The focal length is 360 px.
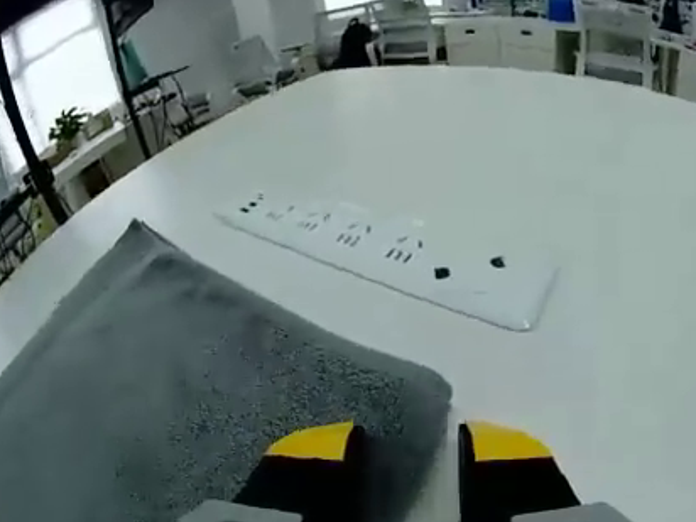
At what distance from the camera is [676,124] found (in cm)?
29.7

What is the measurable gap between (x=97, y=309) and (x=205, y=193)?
0.190m

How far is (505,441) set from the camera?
86 millimetres

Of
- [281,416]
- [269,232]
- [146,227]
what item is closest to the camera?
[281,416]

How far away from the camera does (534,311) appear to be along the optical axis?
0.528ft

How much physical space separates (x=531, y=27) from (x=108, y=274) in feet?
8.155

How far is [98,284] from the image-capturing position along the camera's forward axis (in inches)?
11.37

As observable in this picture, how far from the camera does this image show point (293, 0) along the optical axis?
3.529 metres

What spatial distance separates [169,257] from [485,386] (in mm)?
251

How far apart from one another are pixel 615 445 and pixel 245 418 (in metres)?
0.159

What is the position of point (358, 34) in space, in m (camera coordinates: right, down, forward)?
(0.027, -1.682, 2.275)

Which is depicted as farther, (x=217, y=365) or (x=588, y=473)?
(x=217, y=365)

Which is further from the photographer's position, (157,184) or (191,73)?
(191,73)

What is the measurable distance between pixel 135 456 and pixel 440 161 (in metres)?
0.324

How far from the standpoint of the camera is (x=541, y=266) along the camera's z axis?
18.2 cm

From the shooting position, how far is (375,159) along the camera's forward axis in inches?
13.53

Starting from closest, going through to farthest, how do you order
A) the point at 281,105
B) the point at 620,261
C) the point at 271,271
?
the point at 620,261
the point at 271,271
the point at 281,105

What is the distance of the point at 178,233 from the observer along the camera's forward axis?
13.00 inches

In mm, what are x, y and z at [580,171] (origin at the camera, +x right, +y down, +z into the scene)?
(194, -78, 250)

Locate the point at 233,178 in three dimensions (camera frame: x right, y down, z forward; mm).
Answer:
(-137, -98, 403)

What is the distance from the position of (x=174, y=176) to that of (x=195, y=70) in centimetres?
429.3

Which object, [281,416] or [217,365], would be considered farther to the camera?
[217,365]

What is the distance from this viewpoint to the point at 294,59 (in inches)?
121.65
